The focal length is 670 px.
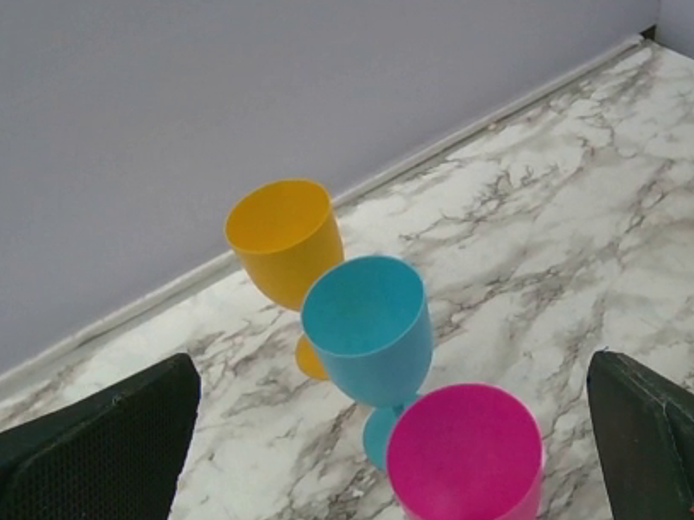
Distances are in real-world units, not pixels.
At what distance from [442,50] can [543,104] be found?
155 millimetres

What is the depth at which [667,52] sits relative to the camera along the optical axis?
32.93 inches

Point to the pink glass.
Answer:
(464, 481)

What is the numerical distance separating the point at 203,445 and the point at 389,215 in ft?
1.02

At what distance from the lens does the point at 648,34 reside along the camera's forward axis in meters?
0.91

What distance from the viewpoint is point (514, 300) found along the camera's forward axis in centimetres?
61.1

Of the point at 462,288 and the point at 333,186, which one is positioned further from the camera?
the point at 333,186

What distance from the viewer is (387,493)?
50.8cm

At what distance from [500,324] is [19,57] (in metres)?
0.46

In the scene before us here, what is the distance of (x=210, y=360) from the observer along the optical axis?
65.3cm

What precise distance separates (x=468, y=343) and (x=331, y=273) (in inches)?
7.42

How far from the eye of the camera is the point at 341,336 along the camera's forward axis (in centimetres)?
46.4

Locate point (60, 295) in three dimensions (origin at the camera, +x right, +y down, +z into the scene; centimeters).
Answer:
(-28.4, 3.7, 70.2)

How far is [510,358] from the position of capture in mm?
566

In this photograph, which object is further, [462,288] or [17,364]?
[17,364]

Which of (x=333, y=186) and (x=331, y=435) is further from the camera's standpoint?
(x=333, y=186)

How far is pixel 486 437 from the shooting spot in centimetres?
38.1

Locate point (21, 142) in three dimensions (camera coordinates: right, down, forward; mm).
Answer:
(-276, -100, 608)
